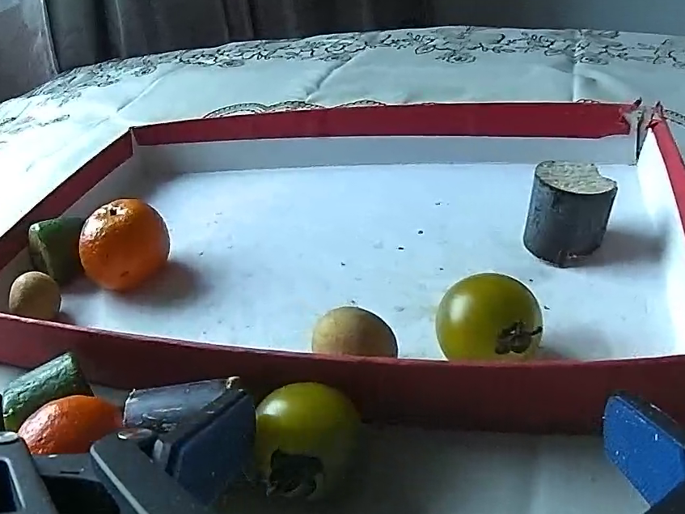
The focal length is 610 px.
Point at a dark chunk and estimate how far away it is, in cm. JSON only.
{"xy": [569, 213], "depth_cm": 23.6}
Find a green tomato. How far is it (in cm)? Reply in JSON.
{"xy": [488, 318], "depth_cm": 18.3}
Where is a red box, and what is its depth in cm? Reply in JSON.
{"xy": [354, 372], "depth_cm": 16.6}
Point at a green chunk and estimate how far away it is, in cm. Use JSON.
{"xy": [57, 245], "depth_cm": 25.2}
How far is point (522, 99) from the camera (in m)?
0.424
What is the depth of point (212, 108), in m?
0.469
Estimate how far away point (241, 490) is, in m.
0.165
